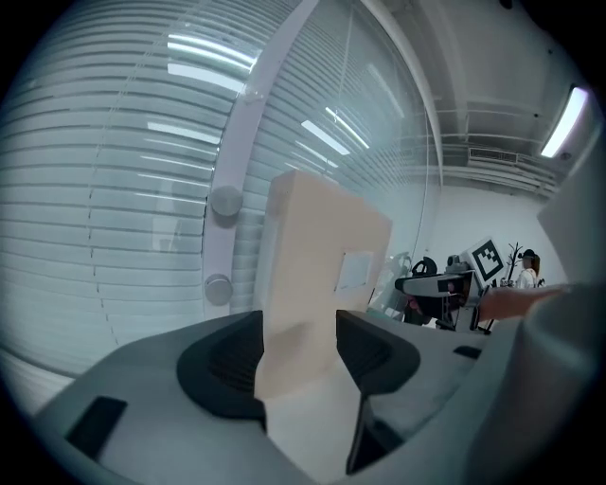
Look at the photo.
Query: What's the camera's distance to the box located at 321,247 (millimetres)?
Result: 144 millimetres
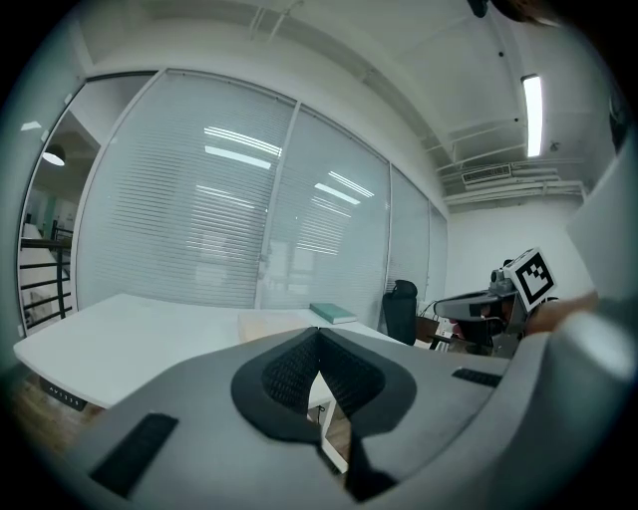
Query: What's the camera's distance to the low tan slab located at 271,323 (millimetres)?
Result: 496 millimetres
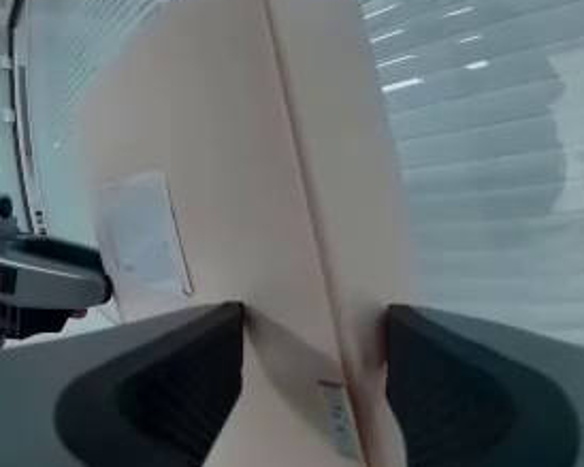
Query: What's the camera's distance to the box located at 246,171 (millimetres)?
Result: 94 millimetres
